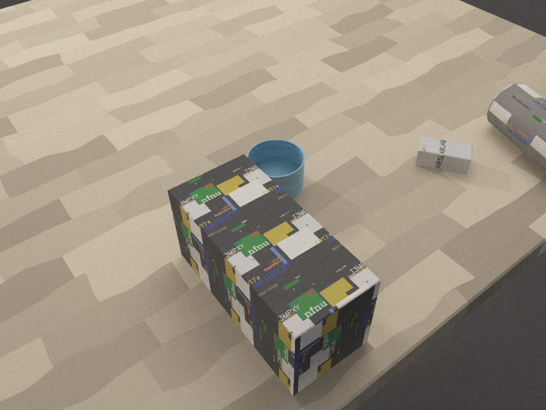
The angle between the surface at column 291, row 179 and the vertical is 0°.
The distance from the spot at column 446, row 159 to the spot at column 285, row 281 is 26.9 cm.
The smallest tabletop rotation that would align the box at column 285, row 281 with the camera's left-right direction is 54°.
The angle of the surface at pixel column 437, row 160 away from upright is 0°.
